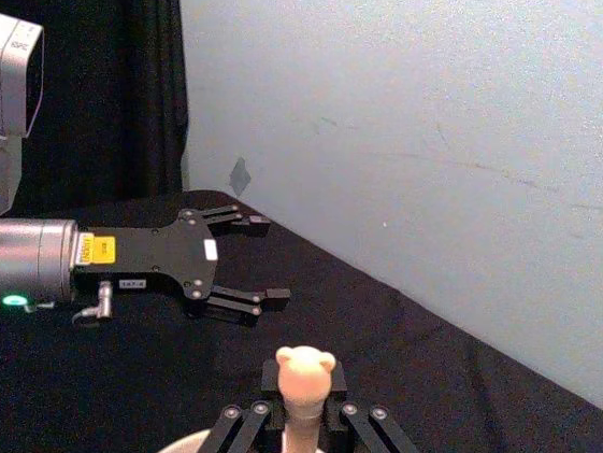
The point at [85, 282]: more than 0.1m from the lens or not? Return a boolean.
True

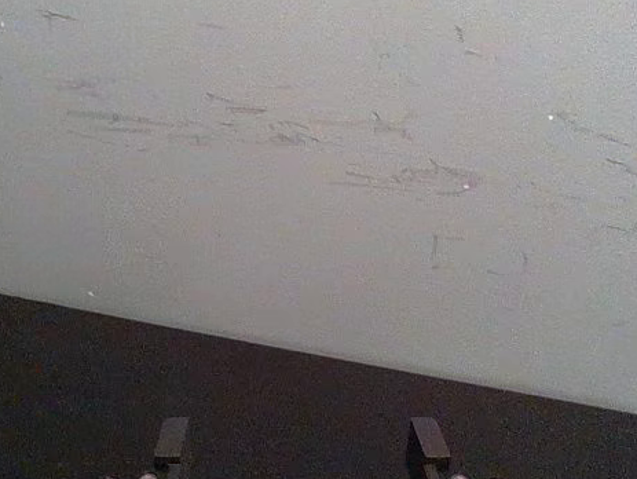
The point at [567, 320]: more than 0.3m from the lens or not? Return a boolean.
True

